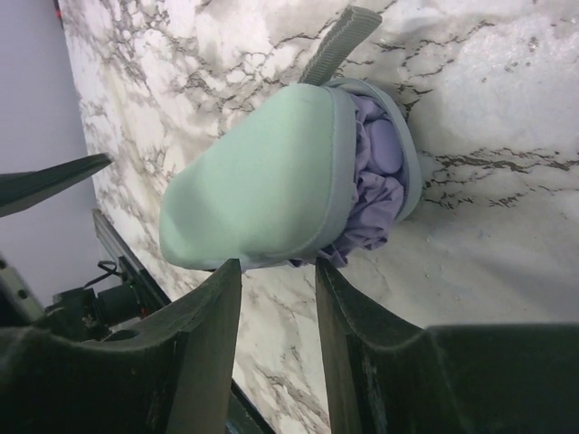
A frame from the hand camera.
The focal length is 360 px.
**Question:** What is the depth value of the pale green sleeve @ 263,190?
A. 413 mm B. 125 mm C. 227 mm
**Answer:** B. 125 mm

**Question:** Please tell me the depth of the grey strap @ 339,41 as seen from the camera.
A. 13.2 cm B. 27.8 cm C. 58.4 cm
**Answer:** A. 13.2 cm

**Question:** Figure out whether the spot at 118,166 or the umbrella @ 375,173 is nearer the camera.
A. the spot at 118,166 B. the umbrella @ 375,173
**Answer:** B. the umbrella @ 375,173

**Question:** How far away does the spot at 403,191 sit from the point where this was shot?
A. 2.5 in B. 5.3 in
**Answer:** B. 5.3 in

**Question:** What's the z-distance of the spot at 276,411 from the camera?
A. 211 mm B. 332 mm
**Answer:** B. 332 mm

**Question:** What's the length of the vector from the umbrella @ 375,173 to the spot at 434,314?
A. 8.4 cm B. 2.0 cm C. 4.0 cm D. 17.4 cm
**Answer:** A. 8.4 cm

